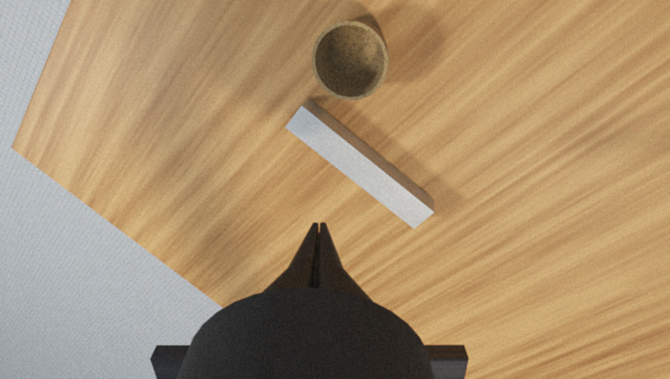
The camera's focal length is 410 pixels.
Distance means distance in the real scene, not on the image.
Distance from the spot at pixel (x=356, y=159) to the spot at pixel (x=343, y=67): 5.3 cm
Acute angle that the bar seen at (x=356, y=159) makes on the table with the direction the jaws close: 38 degrees
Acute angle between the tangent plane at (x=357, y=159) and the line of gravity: 90 degrees
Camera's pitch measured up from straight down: 33 degrees
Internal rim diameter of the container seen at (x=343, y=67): 3.6 cm
